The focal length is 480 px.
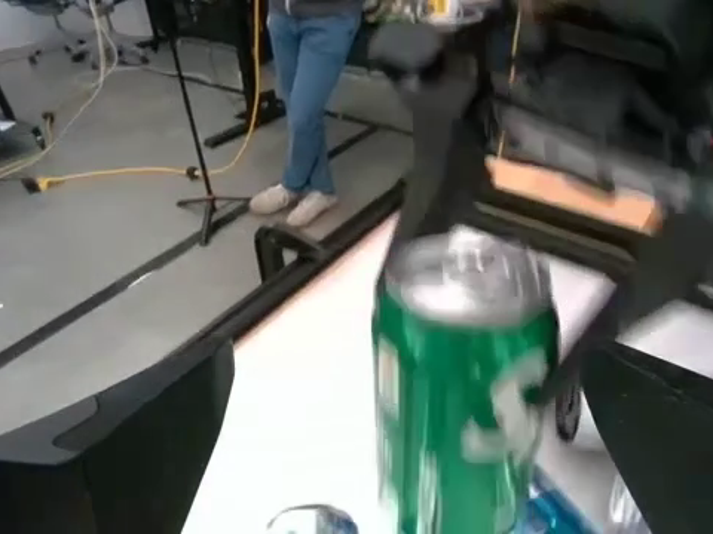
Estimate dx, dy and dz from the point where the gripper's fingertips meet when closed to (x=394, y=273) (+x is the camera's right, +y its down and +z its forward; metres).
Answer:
(0.002, -0.018, 0.051)

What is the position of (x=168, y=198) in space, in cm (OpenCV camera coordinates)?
(-86.4, -31.7, 220.9)

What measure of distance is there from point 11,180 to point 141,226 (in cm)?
93.6

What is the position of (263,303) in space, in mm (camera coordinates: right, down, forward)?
(-82, 32, 423)

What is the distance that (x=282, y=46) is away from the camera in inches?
65.19

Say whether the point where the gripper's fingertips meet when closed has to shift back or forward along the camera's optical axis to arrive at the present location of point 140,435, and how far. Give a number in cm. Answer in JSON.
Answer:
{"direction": "back", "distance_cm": 3.9}

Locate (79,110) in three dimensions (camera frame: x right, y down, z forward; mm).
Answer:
(-1791, -1013, 3094)

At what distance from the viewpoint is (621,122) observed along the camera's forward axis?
160 millimetres

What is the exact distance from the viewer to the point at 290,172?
1873 mm

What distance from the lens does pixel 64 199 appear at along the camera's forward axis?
2240 millimetres

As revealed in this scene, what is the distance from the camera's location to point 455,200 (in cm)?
18.3

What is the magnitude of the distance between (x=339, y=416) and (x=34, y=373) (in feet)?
4.80

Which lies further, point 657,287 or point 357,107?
point 357,107

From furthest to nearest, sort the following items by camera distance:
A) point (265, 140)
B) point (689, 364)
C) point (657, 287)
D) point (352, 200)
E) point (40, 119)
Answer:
point (40, 119) → point (265, 140) → point (352, 200) → point (689, 364) → point (657, 287)

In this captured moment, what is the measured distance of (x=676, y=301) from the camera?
13.4 centimetres

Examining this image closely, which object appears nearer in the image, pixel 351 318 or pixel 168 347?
pixel 351 318

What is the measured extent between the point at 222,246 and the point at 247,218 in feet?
0.69

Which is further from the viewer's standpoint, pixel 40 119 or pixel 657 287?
pixel 40 119

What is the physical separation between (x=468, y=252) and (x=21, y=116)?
12.196 feet

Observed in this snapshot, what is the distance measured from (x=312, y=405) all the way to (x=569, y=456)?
7.07 inches

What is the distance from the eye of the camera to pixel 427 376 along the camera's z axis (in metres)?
0.15

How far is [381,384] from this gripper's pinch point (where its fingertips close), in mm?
56

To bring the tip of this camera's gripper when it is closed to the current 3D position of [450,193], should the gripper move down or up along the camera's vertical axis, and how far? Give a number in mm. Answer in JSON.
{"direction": "up", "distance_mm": 48}

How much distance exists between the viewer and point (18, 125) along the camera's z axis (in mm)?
2597

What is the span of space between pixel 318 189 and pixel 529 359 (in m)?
1.81

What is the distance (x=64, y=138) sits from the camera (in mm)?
2762

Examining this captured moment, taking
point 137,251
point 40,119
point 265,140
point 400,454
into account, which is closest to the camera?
point 400,454
